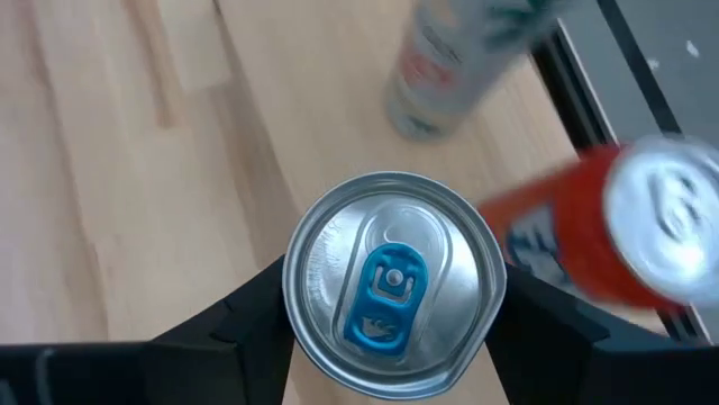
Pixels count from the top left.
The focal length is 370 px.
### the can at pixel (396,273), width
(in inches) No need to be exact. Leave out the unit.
2

